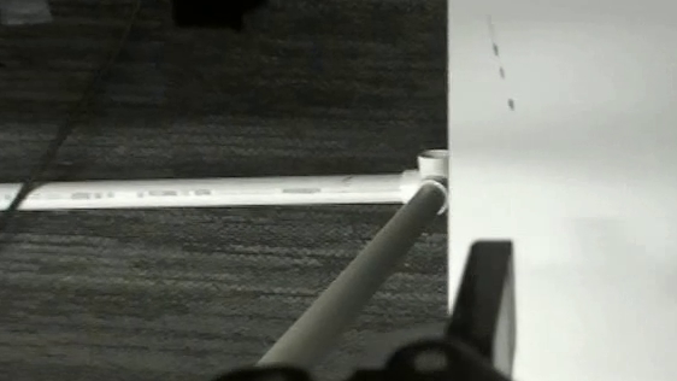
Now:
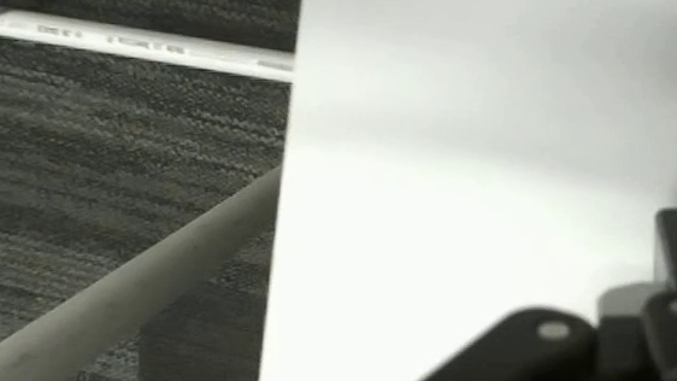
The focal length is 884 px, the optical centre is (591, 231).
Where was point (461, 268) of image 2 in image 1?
[599, 338]
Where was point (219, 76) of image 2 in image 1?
[246, 209]
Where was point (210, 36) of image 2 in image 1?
[232, 174]
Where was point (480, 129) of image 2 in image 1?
[598, 230]
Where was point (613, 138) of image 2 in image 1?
out of view
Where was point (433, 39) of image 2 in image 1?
[553, 169]
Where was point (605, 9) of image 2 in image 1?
out of view
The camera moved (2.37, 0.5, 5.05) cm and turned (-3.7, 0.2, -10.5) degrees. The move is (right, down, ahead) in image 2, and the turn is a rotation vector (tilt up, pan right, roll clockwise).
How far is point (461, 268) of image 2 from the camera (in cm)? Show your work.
Same point in image 1: (599, 338)
Lens distortion: small
Corrected for the turn = (599, 338) rotated by (3.7, -0.2, 10.5) degrees = (582, 280)
Disparity in x = 582 − 461 = 121 px
Pixels from centre = 582 − 591 = -9 px
Depth = (focal length × move right − pixels from centre × move ahead) / disparity = (884 × 2.37 − (-9) × 5.05) / 121 = (2095.08 − (-45.45)) / 121 = 2140.53 / 121 = 17.7 cm
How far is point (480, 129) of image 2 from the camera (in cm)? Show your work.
Same point in image 1: (598, 230)
Lens distortion: small
Corrected for the turn = (598, 230) rotated by (3.7, -0.2, 10.5) degrees = (600, 174)
Disparity in x = 600 − 480 = 120 px
Pixels from centre = 600 − 591 = 9 px
Depth = (focal length × move right − pixels from centre × move ahead) / disparity = (884 × 2.37 − 9 × 5.05) / 120 = (2095.08 − 45.45) / 120 = 2049.63 / 120 = 17.1 cm
